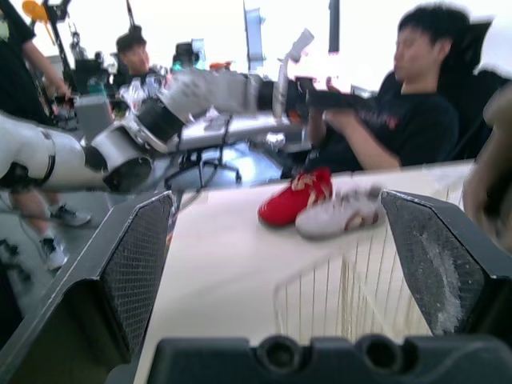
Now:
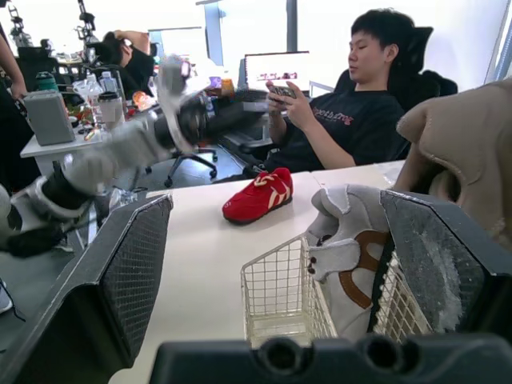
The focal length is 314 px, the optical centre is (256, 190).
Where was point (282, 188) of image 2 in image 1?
[320, 190]
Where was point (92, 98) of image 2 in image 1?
[136, 103]
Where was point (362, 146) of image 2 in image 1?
[409, 148]
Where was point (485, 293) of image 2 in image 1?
on the gripper
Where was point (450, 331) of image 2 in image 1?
on the gripper
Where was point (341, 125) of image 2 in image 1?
[385, 127]
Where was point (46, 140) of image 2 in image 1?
hidden
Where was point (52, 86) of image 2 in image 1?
[100, 93]
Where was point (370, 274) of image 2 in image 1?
hidden
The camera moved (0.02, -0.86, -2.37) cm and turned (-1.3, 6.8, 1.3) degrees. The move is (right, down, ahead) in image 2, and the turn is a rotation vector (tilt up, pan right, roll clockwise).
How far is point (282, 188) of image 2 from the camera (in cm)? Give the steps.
In image 1: (320, 190)
Lens distortion: small
Without the rotation = (320, 190) rotated by (1.3, -6.8, -1.3) degrees = (282, 182)
Parallax in y = 182 - 188 = -6 px, too small to triangulate
Estimated depth: about 60.0 cm
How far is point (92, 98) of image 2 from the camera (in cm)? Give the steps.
In image 1: (136, 103)
Lens distortion: small
Without the rotation = (136, 103) rotated by (1.3, -6.8, -1.3) degrees = (88, 94)
Parallax in x = 88 - 92 = -4 px, too small to triangulate
Estimated depth: about 122.5 cm
